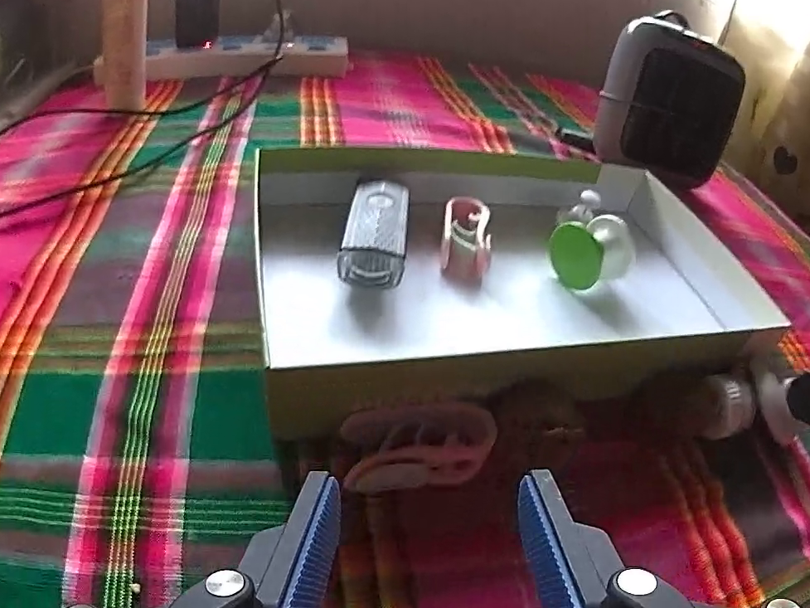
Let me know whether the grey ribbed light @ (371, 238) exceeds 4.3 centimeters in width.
No.
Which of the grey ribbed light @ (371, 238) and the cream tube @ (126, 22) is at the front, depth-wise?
The grey ribbed light.
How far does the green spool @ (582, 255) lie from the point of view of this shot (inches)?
9.1 inches.
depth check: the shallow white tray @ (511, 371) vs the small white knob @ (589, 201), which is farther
The small white knob.
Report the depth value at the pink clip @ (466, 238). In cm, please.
23.7 centimeters.
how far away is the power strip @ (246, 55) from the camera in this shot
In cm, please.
38.6 centimeters.
